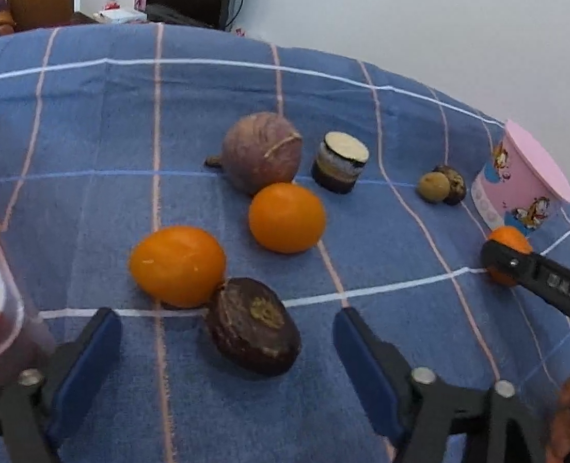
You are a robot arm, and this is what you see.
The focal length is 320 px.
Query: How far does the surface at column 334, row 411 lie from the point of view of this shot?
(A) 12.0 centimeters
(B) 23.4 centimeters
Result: A
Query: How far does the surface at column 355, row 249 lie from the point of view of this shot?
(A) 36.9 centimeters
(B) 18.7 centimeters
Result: B
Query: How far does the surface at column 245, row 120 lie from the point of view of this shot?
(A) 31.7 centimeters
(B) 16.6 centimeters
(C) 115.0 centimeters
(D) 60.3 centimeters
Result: B
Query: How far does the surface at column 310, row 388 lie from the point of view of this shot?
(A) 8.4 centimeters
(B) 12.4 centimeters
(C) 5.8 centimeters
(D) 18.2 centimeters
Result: B
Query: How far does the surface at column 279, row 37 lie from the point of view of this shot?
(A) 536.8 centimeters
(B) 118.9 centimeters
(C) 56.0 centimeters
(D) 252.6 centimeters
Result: B
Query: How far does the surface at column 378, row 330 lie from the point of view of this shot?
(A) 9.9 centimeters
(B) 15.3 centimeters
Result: B
